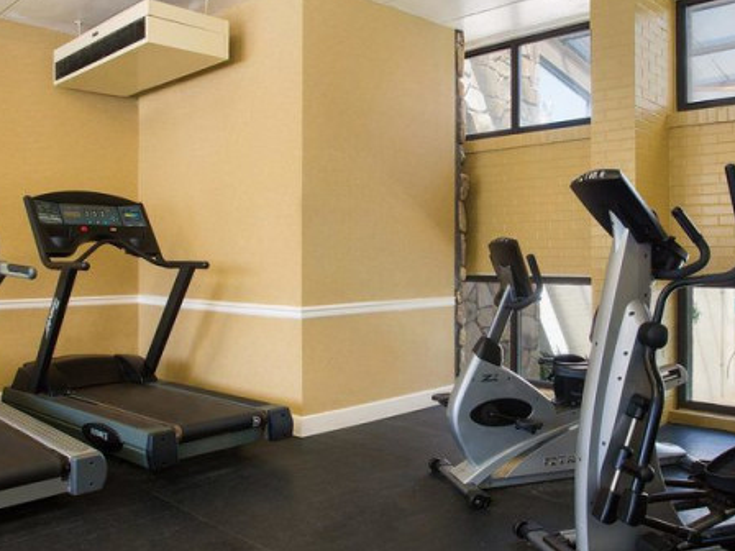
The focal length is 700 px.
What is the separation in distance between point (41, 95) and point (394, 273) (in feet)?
10.2

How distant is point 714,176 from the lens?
455 cm

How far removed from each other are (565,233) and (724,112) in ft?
4.71

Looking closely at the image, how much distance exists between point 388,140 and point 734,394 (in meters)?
3.02

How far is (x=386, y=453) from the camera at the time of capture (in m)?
4.29

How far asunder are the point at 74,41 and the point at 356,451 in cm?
360

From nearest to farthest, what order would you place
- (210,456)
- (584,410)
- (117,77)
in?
(584,410)
(210,456)
(117,77)

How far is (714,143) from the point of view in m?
4.53

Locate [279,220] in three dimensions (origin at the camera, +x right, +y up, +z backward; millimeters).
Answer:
(-579, 373, -4784)

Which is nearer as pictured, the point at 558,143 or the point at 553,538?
the point at 553,538

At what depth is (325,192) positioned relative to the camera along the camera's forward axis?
188 inches

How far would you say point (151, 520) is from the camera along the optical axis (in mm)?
3352

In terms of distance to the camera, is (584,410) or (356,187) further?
(356,187)

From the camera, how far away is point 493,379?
11.6 feet

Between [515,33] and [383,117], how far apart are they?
4.94 ft

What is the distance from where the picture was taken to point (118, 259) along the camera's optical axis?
6.03 m

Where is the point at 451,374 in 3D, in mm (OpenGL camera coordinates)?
(703, -810, -5736)

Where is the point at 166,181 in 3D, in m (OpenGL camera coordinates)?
(-1.61, 0.77, -5.84)

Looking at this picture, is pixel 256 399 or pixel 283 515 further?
pixel 256 399

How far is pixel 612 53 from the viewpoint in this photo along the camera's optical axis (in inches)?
177

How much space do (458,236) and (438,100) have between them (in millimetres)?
1115

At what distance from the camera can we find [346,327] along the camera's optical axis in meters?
4.96

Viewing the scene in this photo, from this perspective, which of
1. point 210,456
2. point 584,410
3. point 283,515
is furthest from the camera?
point 210,456
